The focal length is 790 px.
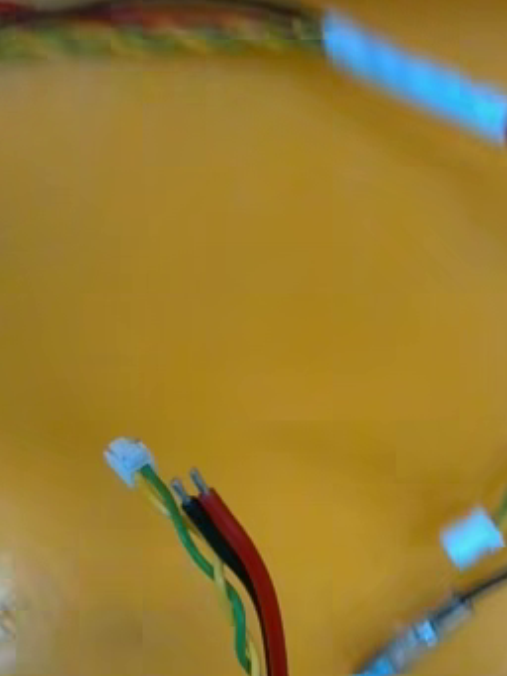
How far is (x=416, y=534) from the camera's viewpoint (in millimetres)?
121

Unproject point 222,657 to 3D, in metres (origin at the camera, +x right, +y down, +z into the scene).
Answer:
(-0.005, 0.055, 0.130)

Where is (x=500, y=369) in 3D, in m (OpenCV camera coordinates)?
(0.036, 0.005, 0.112)

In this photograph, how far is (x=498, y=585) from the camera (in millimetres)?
121

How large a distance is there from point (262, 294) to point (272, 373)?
0.039ft

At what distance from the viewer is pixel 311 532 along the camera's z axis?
0.12 meters

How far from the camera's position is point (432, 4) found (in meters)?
0.10

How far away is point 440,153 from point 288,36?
0.03 m

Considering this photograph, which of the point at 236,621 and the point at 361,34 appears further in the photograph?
the point at 236,621

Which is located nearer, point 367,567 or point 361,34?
point 361,34

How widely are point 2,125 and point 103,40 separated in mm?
18

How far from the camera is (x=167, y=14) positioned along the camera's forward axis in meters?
0.10

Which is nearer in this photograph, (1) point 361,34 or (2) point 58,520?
(1) point 361,34

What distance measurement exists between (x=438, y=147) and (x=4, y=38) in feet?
0.19

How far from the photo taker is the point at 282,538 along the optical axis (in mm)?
123

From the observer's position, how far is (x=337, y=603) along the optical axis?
0.12 m

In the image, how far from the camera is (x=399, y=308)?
111mm

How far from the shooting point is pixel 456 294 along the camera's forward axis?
0.361 ft

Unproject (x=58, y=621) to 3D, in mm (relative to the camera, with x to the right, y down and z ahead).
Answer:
(-34, 49, 131)

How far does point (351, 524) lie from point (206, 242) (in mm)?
49

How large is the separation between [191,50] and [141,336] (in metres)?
0.04
